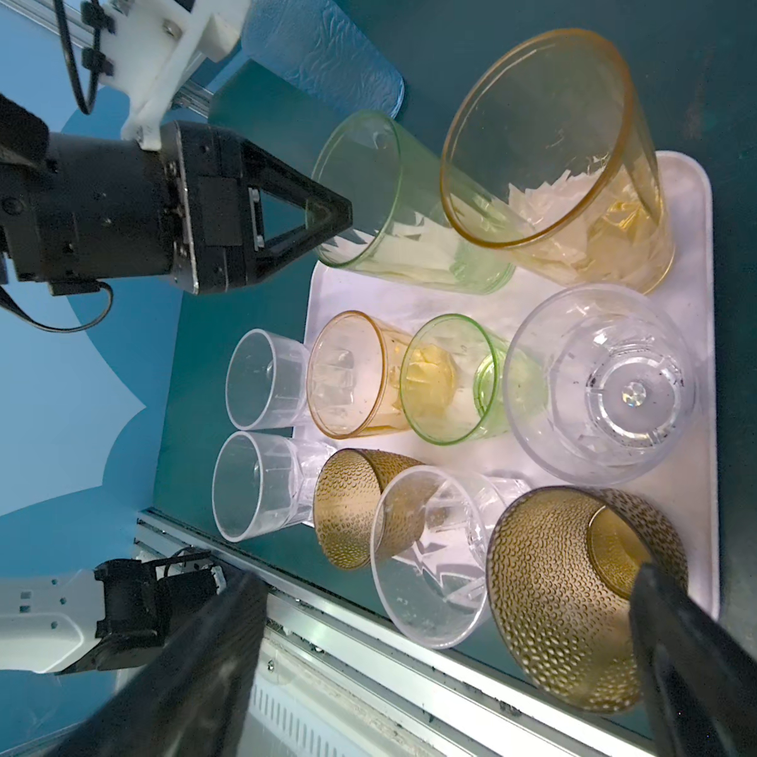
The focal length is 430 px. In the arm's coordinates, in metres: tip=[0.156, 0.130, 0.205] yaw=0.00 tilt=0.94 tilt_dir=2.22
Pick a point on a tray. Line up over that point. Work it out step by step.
Tray: pixel (680, 484)
Spot straight below the gripper: (651, 508)
Offset right in the image ≈ 0.016 m
Offset up in the image ≈ 0.013 m
Image right, in the arm's axes = (cos(yaw), sin(yaw)) = (cos(0.00), sin(0.00)) = (1.000, 0.000)
Image up, in the arm's axes = (-sin(yaw), cos(yaw)) = (0.000, 1.000)
Move = offset right × image right + offset up × image up = 0.016 × (1.000, 0.000) + 0.013 × (0.000, 1.000) = (0.016, 0.013) m
New position = tip + move = (0.156, 0.130) + (0.016, 0.013) = (0.172, 0.143) m
Length of the move = √(0.016² + 0.013²) = 0.021 m
Lined up already (within 0.02 m)? 0.021 ≥ 0.02, so no
